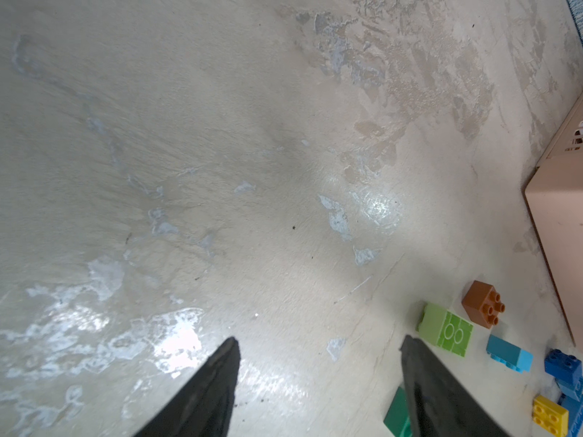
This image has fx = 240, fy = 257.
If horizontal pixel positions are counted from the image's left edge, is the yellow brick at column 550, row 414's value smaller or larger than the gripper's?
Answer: Larger.
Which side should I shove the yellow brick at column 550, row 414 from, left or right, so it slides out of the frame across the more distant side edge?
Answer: Right.
